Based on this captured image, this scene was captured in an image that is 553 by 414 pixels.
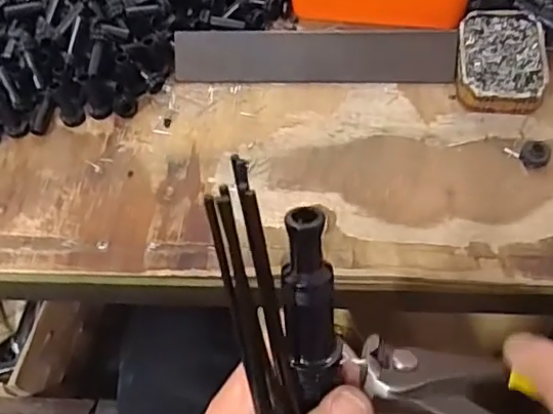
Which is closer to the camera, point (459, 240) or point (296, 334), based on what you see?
point (296, 334)

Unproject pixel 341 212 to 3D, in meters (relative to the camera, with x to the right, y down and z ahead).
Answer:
(0.044, 0.004, 0.398)

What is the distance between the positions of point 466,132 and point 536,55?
0.262ft

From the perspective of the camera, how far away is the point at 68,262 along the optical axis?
392 mm

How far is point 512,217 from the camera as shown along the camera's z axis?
38.4cm

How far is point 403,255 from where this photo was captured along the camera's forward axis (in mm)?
376

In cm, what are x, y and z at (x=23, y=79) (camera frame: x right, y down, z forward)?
(-19.7, -9.9, 45.5)

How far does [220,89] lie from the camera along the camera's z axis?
1.522 ft

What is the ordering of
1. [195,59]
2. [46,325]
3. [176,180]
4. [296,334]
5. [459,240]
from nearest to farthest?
[296,334] < [459,240] < [176,180] < [195,59] < [46,325]

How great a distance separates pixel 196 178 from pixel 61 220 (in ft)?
0.322

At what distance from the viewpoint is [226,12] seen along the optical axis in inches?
19.08

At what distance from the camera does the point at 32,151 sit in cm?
44.5

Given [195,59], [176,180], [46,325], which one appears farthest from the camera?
[46,325]

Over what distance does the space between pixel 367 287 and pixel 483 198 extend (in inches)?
4.00

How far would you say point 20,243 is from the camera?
406mm

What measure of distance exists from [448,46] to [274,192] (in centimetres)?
17.8

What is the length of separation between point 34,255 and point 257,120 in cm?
18.6

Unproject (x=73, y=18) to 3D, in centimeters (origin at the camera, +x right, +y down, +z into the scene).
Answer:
(-16.0, -14.8, 45.9)

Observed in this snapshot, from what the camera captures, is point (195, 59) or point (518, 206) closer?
point (518, 206)

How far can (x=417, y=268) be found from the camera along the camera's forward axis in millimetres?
371

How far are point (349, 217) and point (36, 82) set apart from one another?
0.263m

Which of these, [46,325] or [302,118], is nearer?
[302,118]

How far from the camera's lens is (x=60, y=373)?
39.43 inches
